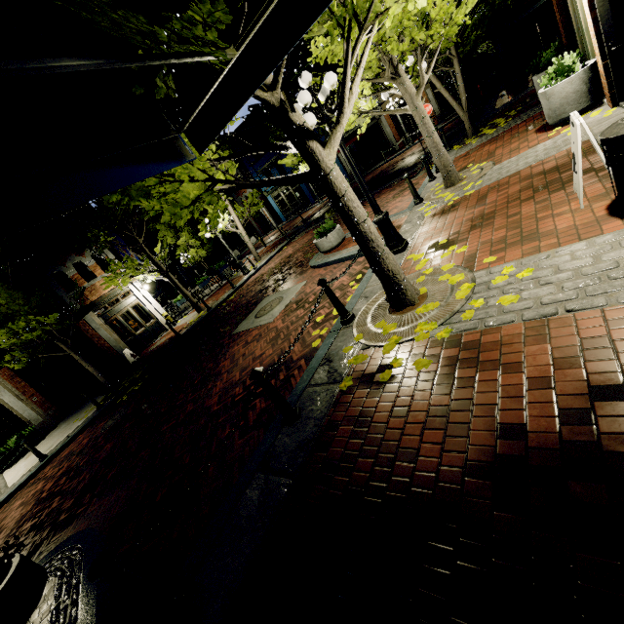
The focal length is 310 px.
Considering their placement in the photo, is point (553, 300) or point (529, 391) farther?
point (553, 300)

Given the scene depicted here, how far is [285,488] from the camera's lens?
3.04 m

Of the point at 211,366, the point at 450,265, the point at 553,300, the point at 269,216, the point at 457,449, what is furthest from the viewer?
the point at 269,216

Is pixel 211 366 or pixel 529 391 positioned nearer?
pixel 529 391

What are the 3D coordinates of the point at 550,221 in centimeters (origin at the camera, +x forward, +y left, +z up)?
(421, -322, 122)

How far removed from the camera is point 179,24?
2111 mm

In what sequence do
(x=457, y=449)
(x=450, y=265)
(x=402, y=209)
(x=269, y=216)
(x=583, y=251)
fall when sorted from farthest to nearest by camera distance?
(x=269, y=216) → (x=402, y=209) → (x=450, y=265) → (x=583, y=251) → (x=457, y=449)

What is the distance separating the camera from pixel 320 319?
643cm

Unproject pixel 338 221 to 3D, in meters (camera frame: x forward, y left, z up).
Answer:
(15.31, -1.32, 4.43)

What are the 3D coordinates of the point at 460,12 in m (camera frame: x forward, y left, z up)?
(6.20, -2.96, 5.96)

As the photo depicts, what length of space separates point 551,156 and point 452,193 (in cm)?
200

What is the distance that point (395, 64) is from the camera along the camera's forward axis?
710cm

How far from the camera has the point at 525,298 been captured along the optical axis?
326cm

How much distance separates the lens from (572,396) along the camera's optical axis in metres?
2.22

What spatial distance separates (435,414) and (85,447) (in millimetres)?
10127

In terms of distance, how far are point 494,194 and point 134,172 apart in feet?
20.7

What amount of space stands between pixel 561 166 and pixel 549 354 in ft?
15.5

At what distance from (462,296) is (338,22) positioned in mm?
3075

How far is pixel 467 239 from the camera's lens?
17.2 feet

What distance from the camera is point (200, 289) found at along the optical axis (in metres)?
21.6

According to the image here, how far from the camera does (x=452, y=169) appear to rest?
8062 mm

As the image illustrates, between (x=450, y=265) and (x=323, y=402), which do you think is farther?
(x=450, y=265)

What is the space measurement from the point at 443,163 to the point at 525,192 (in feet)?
10.3
